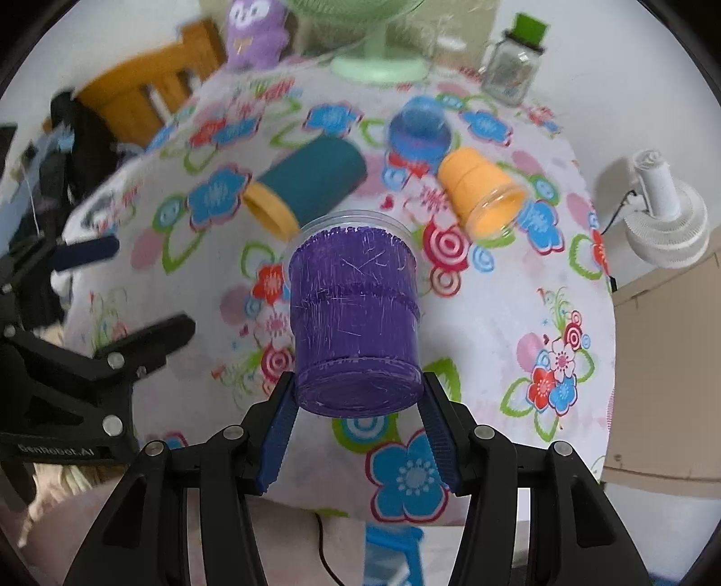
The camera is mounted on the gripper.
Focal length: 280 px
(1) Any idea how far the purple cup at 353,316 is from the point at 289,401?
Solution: 42 millimeters.
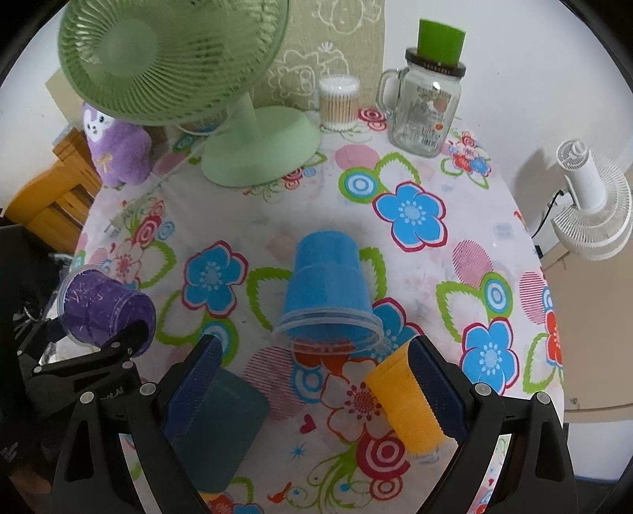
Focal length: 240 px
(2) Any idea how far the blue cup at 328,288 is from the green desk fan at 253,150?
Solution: 225 millimeters.
